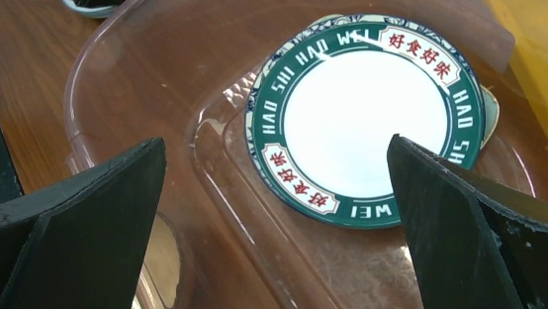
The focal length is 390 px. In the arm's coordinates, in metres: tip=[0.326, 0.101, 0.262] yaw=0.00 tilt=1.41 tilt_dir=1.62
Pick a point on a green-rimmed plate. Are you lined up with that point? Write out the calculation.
Green-rimmed plate: at (360, 79)
Where the gripper would land if it went straight down: (353, 247)
Offset right in the picture ≈ 0.026 m
Offset up in the picture ≈ 0.145 m
Picture right, in the arm's axes = (cos(yaw), sin(yaw)) = (cos(0.00), sin(0.00)) = (1.000, 0.000)
Picture up, in the arm's axes = (-sin(yaw), cos(yaw)) = (0.000, 1.000)
Move = offset right × picture right + offset up × picture up = 0.026 × (1.000, 0.000) + 0.145 × (0.000, 1.000) = (0.026, 0.145) m
Goal = tip + move = (0.326, 0.101) + (0.026, 0.145) = (0.352, 0.246) m
Distance to move = √(0.026² + 0.145²) = 0.147 m
Lined up (within 0.02 m)? 0.147 ≥ 0.02, so no
